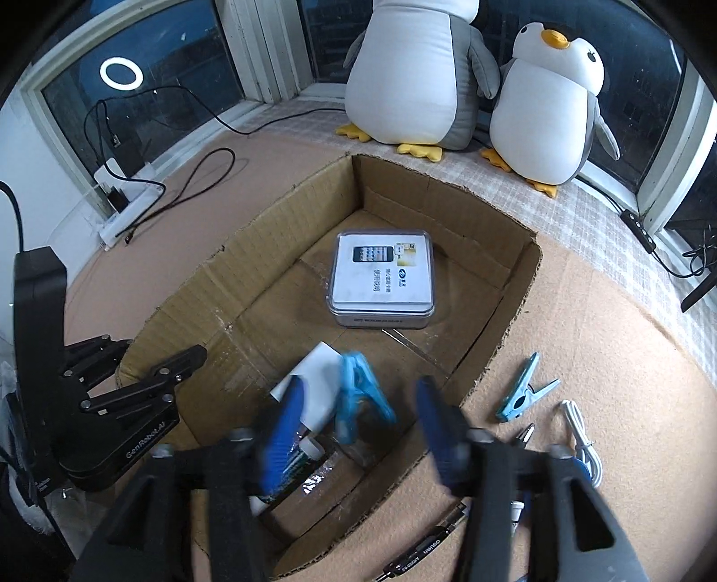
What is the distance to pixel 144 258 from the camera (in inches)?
10.73

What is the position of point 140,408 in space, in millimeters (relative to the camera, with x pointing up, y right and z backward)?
(-54, -120, -109)

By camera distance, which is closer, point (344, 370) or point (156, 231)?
point (344, 370)

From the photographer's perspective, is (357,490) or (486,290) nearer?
(357,490)

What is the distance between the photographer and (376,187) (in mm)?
223

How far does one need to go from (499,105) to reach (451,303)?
24.4cm

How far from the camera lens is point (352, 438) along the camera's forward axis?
156 millimetres

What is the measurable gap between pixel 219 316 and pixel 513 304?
0.21 metres

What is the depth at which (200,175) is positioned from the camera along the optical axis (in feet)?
1.12

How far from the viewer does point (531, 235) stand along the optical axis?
0.478ft

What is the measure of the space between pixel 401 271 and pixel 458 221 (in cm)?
6.0

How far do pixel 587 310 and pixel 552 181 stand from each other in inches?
6.36

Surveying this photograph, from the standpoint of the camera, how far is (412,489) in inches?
5.81

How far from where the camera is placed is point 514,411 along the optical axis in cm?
15.0

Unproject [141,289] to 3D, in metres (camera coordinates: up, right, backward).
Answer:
(0.025, -0.254, -0.249)

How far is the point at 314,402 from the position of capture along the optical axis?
5.94 inches

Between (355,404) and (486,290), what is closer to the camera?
(355,404)
